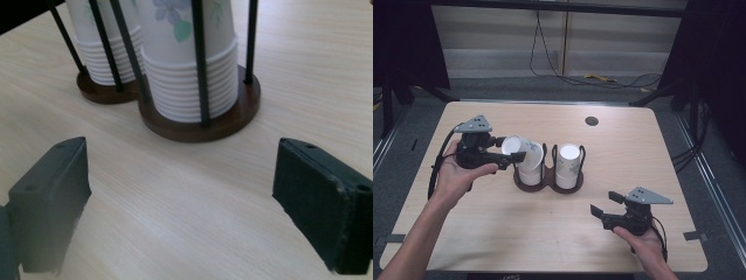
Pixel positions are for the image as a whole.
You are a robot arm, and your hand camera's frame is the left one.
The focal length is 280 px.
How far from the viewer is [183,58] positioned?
182 millimetres

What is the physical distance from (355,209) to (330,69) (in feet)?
0.766

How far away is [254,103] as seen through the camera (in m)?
0.230

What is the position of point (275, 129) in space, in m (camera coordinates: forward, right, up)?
(0.221, 0.067, 0.008)

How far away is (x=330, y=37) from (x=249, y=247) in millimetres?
250

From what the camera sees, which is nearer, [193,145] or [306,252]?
[306,252]

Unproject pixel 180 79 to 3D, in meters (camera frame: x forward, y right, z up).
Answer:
(0.192, -0.004, 0.042)

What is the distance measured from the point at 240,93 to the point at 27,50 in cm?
35.3

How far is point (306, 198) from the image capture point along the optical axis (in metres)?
0.083

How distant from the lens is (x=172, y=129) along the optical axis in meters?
0.218

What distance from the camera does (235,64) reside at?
0.694ft

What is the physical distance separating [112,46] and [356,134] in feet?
0.679

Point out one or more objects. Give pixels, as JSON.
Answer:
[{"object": "wire post", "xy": [201, 59]}]

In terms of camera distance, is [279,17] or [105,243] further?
[279,17]

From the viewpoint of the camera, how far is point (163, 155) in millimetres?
216

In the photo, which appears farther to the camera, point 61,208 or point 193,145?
point 193,145

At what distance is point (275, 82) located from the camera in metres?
0.263

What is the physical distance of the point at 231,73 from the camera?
0.209 m
